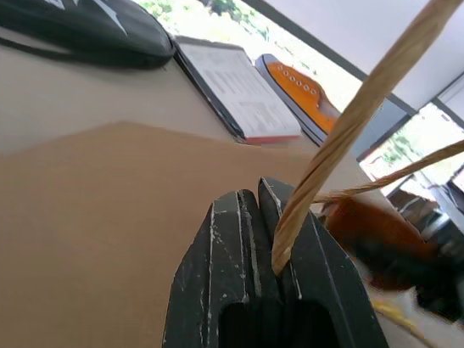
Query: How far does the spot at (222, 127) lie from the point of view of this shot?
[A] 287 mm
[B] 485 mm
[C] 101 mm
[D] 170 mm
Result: B
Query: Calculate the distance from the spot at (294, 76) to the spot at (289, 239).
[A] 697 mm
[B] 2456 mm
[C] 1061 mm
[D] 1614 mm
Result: A
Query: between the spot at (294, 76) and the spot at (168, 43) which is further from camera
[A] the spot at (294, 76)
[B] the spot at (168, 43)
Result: A
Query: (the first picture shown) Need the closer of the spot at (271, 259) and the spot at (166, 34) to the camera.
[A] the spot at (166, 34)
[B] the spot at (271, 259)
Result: B
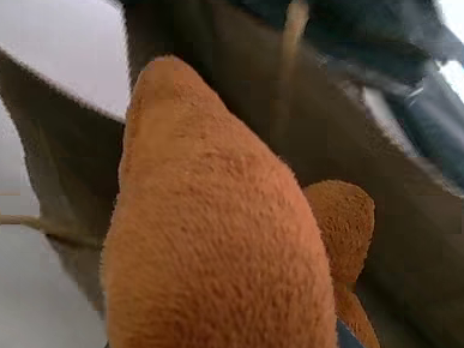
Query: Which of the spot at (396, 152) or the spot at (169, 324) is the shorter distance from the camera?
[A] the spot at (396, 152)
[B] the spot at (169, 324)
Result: B
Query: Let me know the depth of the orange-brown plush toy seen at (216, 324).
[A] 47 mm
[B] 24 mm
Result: A
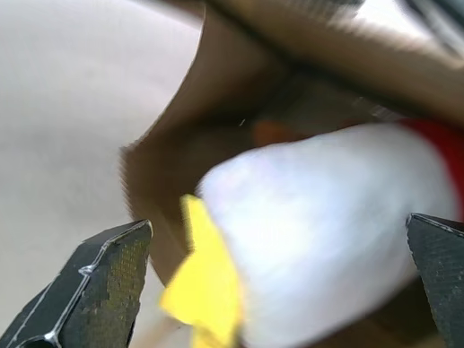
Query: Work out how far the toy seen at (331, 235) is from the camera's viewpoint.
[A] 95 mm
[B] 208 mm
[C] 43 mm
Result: A
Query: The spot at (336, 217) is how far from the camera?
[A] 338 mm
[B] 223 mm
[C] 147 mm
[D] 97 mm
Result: D
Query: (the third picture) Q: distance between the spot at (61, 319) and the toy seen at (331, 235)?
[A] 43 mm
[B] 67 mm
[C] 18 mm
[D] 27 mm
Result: B
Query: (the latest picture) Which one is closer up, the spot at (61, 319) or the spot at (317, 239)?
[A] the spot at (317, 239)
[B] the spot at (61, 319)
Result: B
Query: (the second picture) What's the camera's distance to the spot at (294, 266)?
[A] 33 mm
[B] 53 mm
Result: B
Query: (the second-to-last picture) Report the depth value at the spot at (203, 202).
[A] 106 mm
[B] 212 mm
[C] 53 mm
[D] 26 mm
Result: C
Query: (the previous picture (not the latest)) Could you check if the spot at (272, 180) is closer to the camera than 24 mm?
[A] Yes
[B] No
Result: B
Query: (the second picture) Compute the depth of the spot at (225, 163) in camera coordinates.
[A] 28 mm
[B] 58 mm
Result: B
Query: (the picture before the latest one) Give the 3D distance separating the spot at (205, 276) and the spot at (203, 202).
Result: 9 mm
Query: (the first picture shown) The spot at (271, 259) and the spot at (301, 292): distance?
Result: 10 mm
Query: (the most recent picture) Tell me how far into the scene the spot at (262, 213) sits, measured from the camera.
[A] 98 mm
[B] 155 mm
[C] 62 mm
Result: A
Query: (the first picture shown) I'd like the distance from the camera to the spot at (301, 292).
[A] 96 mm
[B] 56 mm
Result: B
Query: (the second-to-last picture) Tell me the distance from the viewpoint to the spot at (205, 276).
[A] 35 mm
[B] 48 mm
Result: B
